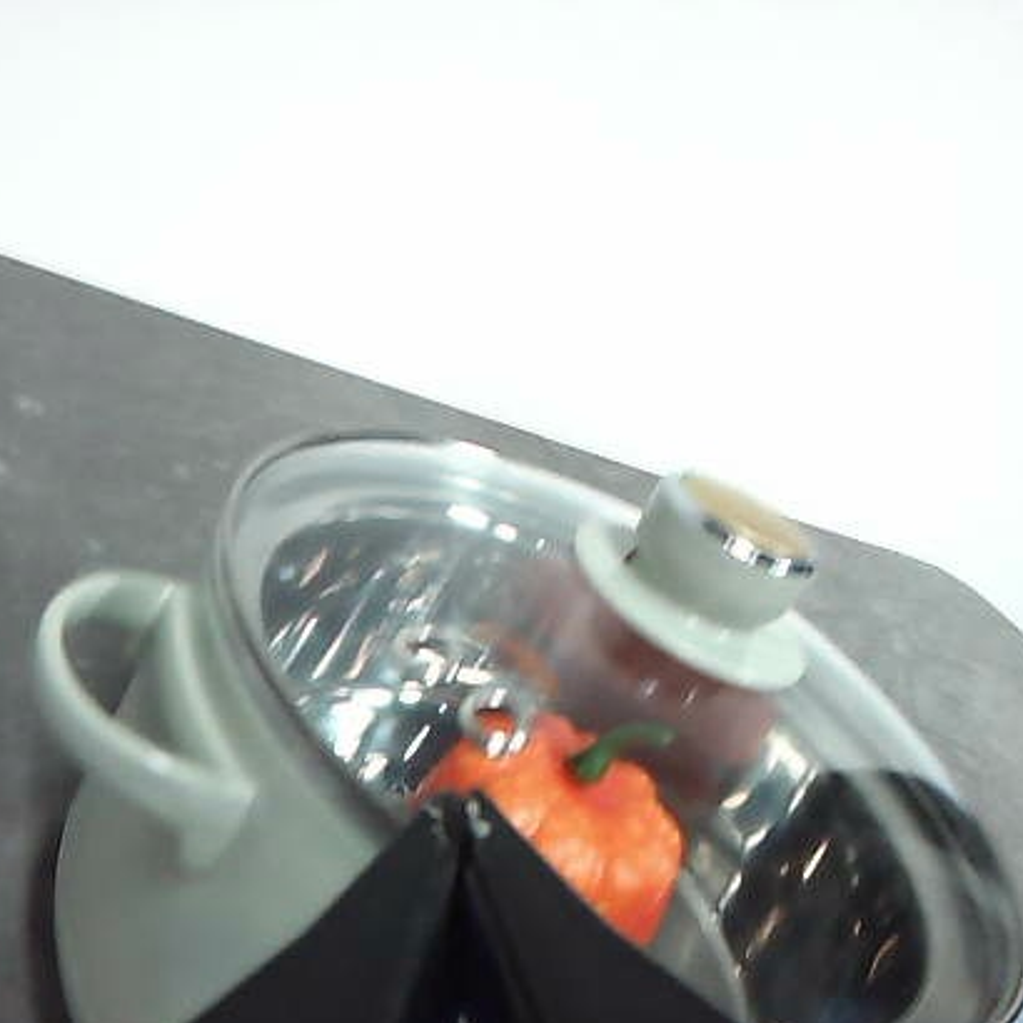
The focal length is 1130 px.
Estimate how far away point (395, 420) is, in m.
0.818
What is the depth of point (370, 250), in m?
0.808
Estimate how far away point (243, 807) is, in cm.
23.5
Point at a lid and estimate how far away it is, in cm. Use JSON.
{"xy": [647, 625], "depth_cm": 27.9}
